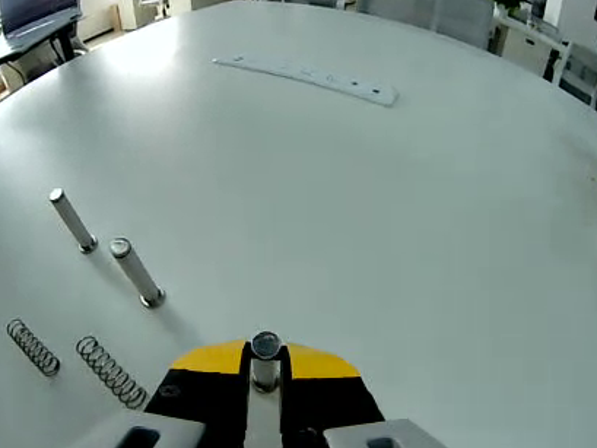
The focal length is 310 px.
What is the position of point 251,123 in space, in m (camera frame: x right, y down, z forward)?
(-0.049, -0.108, 0.317)

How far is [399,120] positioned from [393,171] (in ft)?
0.332

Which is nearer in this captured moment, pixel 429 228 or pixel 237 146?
pixel 429 228

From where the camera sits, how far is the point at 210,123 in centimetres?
31.5

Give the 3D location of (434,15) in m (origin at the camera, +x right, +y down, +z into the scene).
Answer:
(0.446, -0.620, 0.725)

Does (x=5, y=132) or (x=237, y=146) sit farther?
(x=5, y=132)

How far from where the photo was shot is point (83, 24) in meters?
2.705

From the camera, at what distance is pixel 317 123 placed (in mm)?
323

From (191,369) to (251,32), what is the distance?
0.665 meters

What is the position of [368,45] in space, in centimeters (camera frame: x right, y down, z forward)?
(15.1, -34.9, 53.3)

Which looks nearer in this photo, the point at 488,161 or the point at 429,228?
the point at 429,228

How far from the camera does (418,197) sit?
25.5cm

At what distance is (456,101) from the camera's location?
1.292 ft

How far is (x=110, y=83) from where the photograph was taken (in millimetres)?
399

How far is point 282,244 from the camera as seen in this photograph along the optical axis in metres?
0.217

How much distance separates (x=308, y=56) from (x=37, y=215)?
18.22 inches

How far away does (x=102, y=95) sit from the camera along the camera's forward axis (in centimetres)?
36.9

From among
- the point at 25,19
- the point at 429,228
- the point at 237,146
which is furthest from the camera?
the point at 25,19

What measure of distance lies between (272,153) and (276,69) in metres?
0.212

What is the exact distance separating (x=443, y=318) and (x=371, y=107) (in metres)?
0.267

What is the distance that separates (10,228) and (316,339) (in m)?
0.290

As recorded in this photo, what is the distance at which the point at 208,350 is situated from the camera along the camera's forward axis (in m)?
0.095

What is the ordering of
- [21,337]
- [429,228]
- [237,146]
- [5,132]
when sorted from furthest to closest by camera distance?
1. [5,132]
2. [237,146]
3. [429,228]
4. [21,337]
